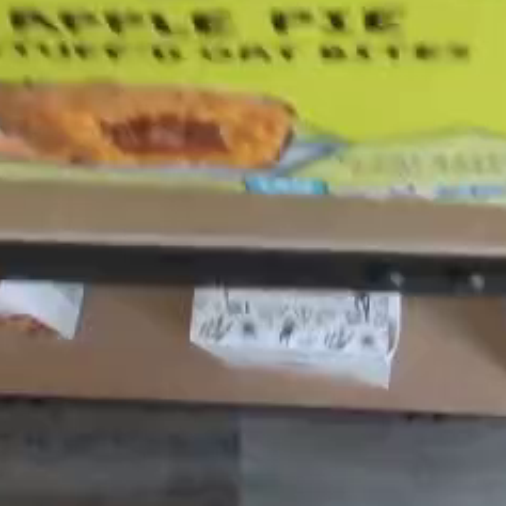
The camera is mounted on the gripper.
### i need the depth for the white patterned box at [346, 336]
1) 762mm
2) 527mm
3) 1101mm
1

